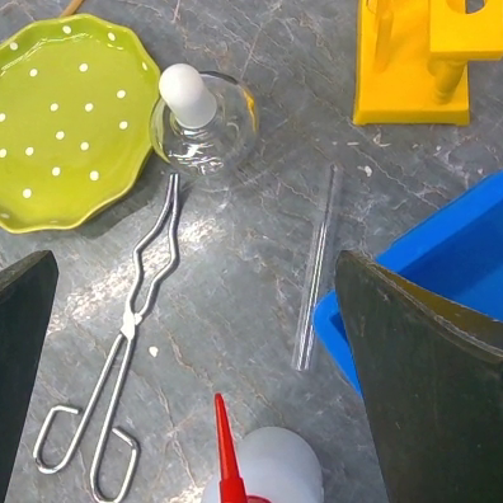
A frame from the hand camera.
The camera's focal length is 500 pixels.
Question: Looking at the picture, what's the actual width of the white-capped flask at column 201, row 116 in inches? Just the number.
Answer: 2.9

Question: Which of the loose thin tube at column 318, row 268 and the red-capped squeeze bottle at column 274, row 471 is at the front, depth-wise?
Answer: red-capped squeeze bottle

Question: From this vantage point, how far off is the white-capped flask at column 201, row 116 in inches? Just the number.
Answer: 12.5

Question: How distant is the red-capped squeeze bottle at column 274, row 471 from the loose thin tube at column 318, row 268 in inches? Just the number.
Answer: 5.6

